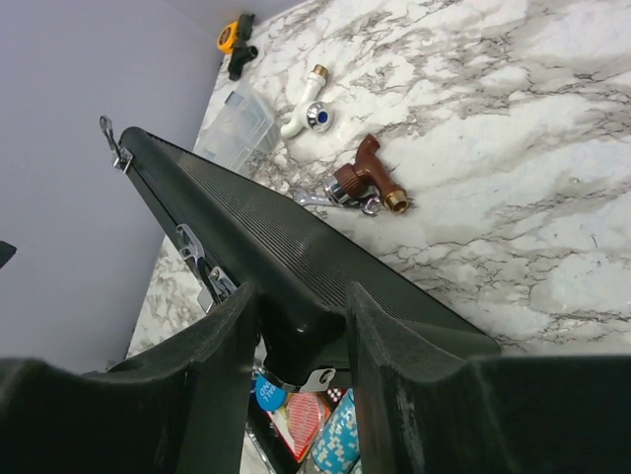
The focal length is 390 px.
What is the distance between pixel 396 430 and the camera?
0.187 ft

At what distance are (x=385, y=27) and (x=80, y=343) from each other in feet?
2.578

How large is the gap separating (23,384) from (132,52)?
2.873 feet

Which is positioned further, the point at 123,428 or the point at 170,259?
the point at 170,259

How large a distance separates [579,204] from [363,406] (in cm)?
29.4

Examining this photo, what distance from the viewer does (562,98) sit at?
12.98 inches

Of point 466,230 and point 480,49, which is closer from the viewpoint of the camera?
point 466,230

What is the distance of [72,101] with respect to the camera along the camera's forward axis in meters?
0.693

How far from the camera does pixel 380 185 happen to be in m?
0.411

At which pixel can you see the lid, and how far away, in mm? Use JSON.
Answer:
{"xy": [246, 212], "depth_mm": 240}

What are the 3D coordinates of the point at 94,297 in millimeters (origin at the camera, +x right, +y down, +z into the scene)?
(-448, 117, 767)

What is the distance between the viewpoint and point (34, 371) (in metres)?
0.035

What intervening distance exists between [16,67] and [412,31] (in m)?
0.638

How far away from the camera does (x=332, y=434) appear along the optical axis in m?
0.343

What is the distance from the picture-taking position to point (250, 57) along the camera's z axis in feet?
2.373

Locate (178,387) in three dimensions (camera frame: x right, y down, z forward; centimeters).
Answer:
(-2.2, 2.4, 6.1)

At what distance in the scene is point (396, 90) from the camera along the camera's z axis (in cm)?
46.2

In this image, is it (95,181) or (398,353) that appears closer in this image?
(398,353)
